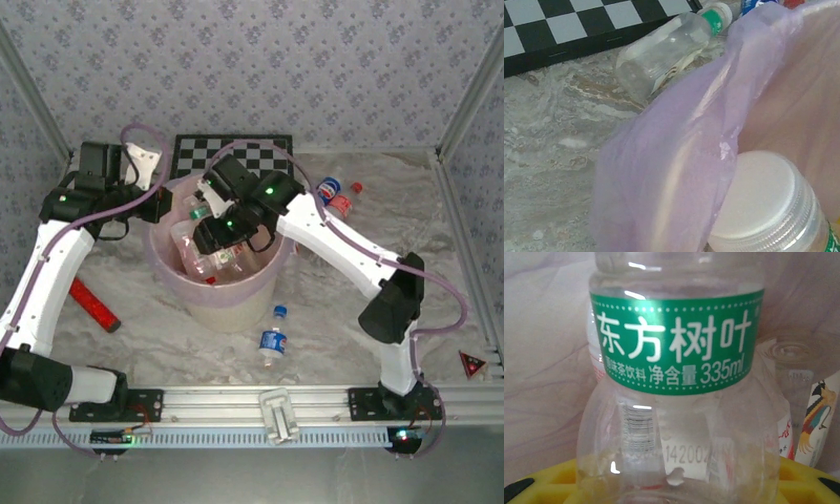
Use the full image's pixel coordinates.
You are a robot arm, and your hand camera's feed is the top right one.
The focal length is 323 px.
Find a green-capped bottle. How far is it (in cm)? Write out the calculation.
Location: (666, 55)
Endpoints: (658, 27), (689, 63)
Span in the image = sqrt((689 - 658)^2 + (63 - 27)^2) = 48 px
Physical span ≈ 6.7 cm
Distance from the camera = focal length * physical span / span in the image = 323 * 6.7 / 48 = 45.1 cm
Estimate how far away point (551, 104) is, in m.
0.408
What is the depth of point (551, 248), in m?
0.350
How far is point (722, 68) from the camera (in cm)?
9.5
